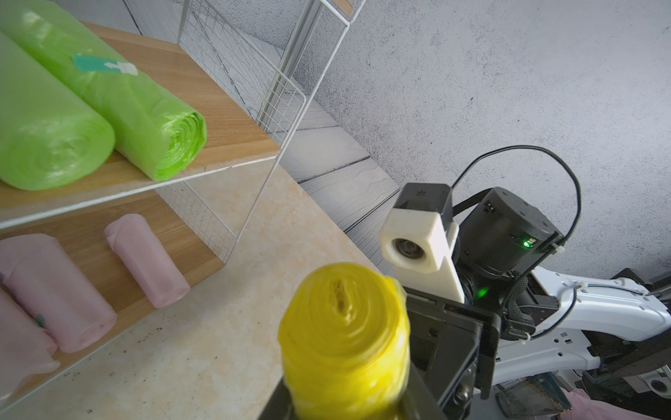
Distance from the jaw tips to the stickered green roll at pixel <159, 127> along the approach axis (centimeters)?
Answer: Close to 9.3 centimetres.
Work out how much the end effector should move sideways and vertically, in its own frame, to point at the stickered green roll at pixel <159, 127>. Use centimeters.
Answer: Go 11.5 centimetres to the left and 7.1 centimetres up.
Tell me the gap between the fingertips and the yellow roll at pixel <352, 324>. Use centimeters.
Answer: About 3.2 centimetres straight-line.
